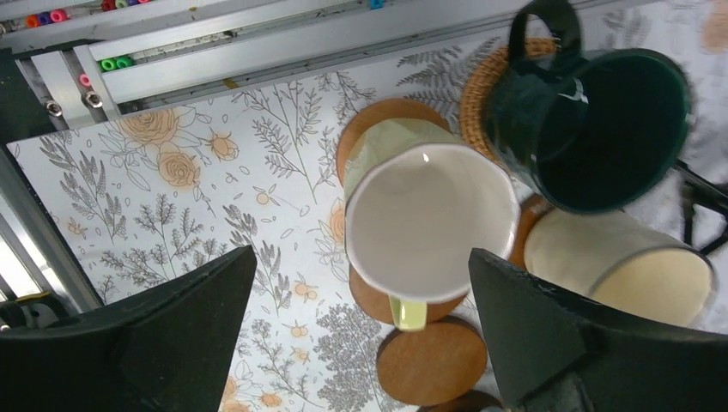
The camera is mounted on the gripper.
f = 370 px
> Seen through the front of a slide of this image, which side holds the dark green mug, right or left?
Right
> Suppose the left side of the image were blacked out. Would the dark green mug be hidden?
No
